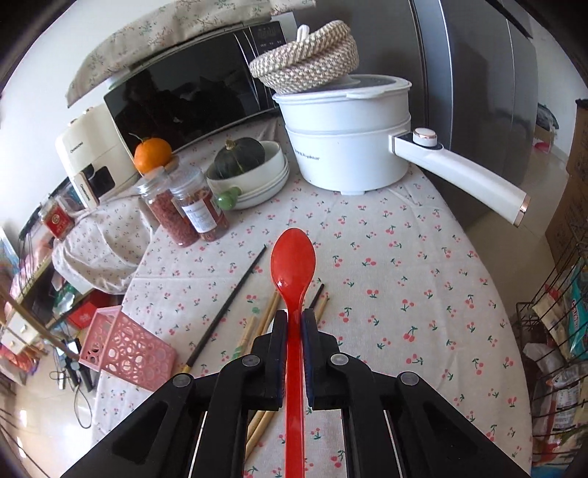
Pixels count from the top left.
Q: What's nearer the camera in this picture, the spot at 141,314 or the spot at 341,289?
A: the spot at 341,289
Q: What's the 3D distance the spot at 364,333 to the spot at 386,120?
A: 27.5 cm
Q: If I'm looking through this camera, how far away is the spot at 352,250?
A: 29.3 cm
Q: the spot at 386,120 or the spot at 446,167 nearer to camera
A: the spot at 446,167
